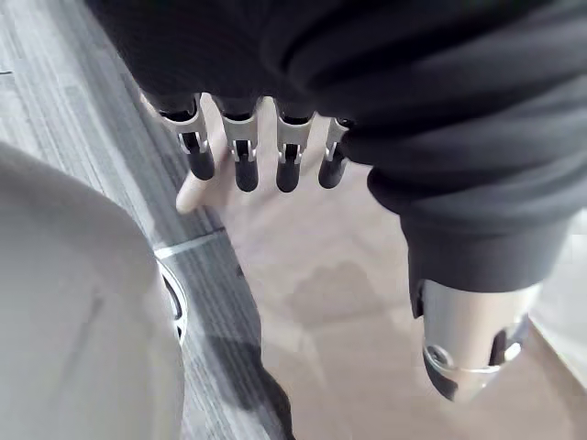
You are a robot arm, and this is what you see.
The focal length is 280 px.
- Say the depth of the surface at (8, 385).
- 126 millimetres
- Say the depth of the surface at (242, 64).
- 68 millimetres
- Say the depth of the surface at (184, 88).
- 82 millimetres
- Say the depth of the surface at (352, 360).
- 307 millimetres
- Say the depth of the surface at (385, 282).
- 237 millimetres
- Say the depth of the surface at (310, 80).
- 61 millimetres
